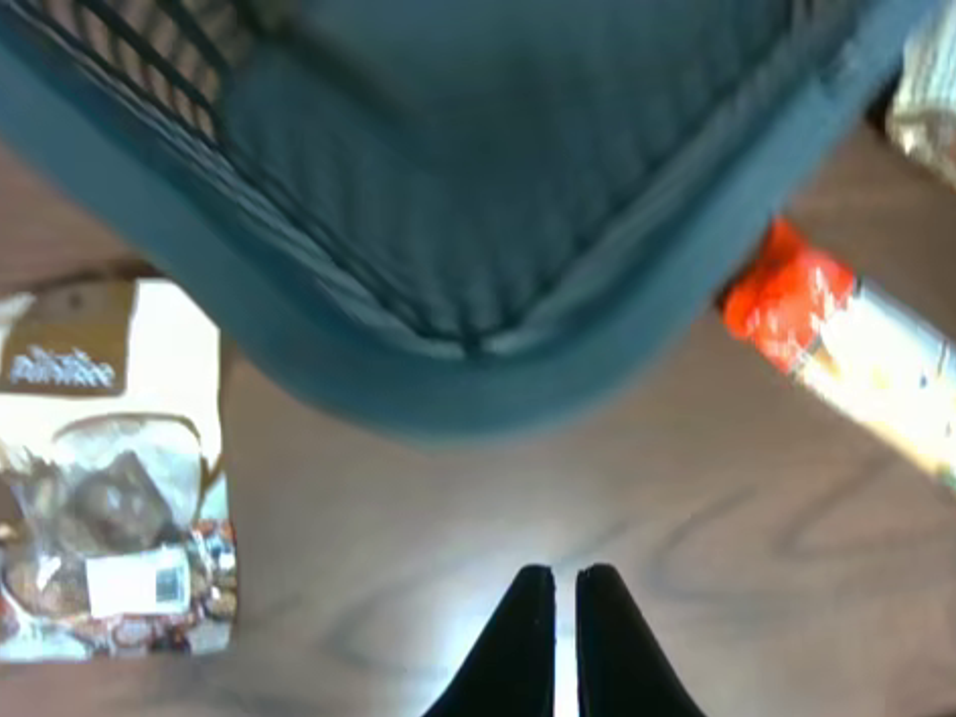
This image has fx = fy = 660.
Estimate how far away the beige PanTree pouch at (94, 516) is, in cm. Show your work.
True size: about 21.2 cm
Edges: (82, 283), (102, 655)
Apparent size = sqrt((102 - 82)^2 + (655 - 283)^2) = 373 px
Depth = focal length * true size / apparent size = 660 * 21.2 / 373 = 37.5 cm
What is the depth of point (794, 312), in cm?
44.1
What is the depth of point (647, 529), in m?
0.448
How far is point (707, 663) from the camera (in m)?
0.448
